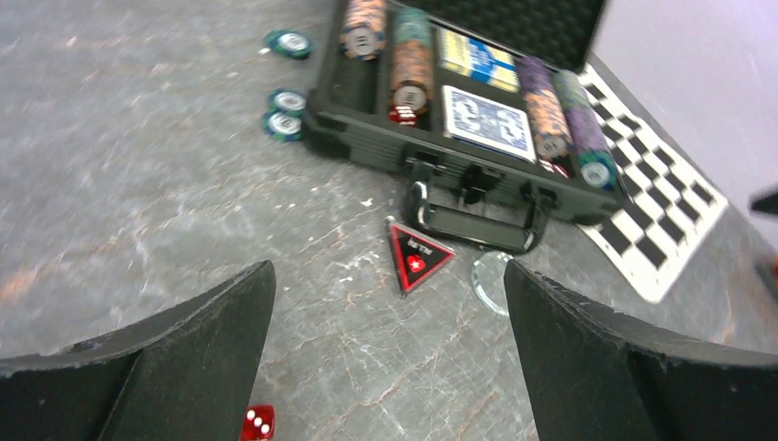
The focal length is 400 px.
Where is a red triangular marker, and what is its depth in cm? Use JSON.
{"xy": [422, 254], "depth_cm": 32.5}
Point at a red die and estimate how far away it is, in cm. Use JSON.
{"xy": [266, 417], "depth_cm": 21.4}
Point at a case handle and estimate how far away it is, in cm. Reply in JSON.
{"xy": [436, 220], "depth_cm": 33.5}
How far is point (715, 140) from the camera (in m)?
0.64
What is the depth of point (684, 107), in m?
0.67
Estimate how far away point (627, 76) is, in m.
0.73
